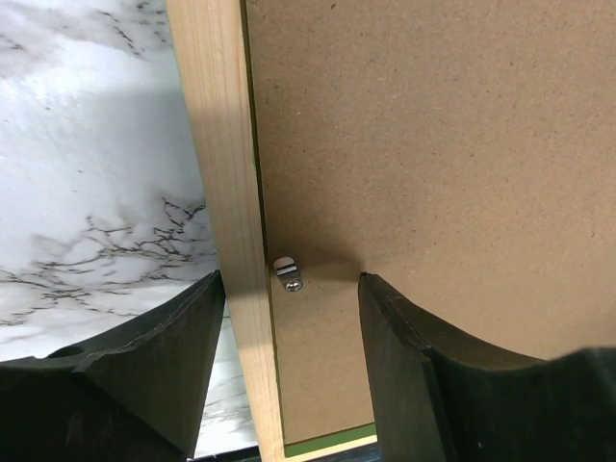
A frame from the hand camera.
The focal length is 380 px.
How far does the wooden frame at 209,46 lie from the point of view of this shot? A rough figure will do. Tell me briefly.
Maybe 4 inches.
